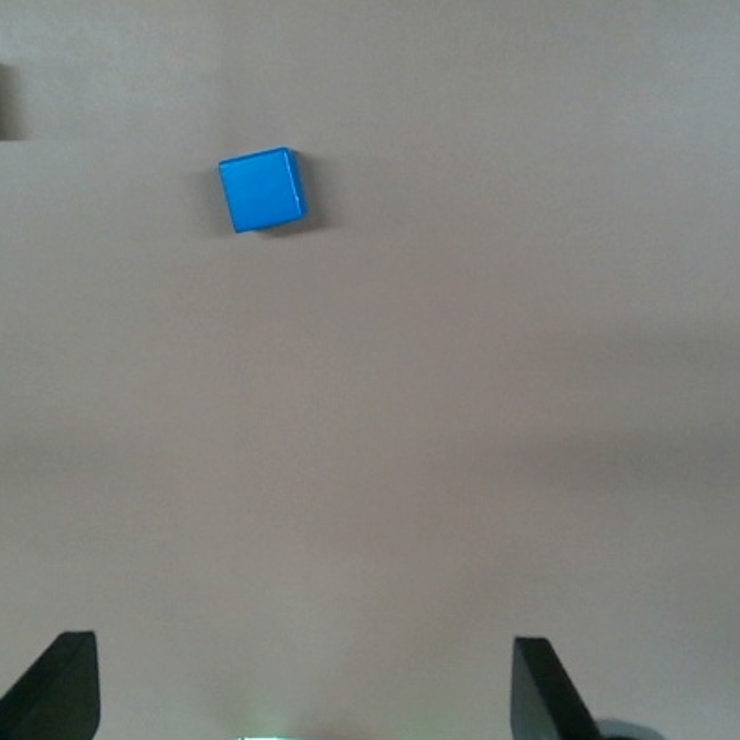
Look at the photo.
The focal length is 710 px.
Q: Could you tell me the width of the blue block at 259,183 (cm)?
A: about 5.3 cm
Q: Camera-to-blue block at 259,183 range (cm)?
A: about 48.9 cm
